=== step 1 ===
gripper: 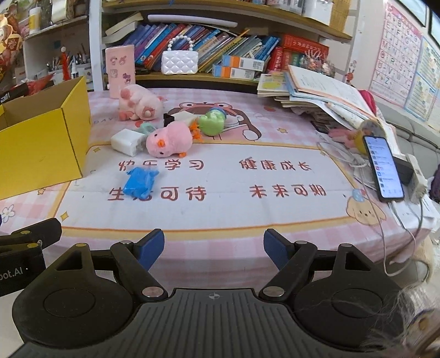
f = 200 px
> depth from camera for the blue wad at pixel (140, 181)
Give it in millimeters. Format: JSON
{"answer_mm": 257}
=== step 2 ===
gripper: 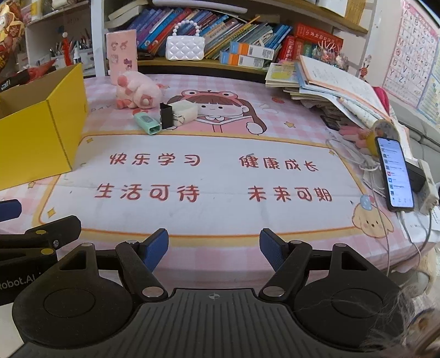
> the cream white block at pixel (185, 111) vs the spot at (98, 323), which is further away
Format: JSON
{"answer": "cream white block at pixel (185, 111)"}
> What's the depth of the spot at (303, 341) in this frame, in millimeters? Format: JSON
{"answer_mm": 35}
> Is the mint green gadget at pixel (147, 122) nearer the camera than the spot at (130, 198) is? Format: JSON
{"answer": false}
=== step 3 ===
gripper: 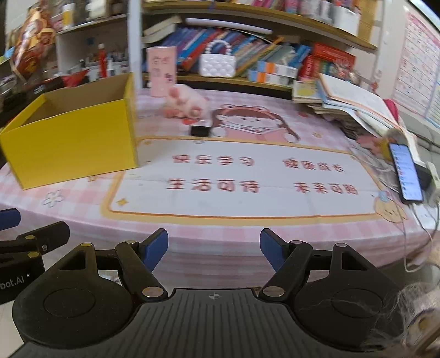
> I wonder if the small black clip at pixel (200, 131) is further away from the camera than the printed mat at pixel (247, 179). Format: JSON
{"answer": true}
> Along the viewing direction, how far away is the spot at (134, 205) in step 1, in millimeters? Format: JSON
{"answer_mm": 254}
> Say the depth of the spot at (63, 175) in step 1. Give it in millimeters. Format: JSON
{"answer_mm": 257}
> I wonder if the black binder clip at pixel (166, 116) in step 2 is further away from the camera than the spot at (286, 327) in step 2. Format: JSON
{"answer": true}
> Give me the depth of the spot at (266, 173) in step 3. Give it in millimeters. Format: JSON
{"answer_mm": 337}
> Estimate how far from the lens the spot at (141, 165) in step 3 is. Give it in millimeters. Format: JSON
{"answer_mm": 333}
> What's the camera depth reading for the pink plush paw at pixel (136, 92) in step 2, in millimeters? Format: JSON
{"answer_mm": 367}
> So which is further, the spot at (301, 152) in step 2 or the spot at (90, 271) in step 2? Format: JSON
{"answer": "spot at (301, 152) in step 2"}
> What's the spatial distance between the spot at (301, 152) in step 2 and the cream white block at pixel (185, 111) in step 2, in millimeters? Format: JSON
{"answer_mm": 225}
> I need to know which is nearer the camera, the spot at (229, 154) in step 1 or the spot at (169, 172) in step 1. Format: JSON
{"answer": "spot at (169, 172) in step 1"}
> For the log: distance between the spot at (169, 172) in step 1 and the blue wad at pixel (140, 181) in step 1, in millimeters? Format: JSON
{"answer_mm": 63}
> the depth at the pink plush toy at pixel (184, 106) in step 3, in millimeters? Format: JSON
{"answer_mm": 447}
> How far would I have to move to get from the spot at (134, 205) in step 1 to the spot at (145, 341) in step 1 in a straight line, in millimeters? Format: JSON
{"answer_mm": 234}
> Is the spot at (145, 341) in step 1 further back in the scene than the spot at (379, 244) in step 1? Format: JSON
{"answer": false}
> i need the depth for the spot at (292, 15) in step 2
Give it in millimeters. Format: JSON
{"answer_mm": 574}
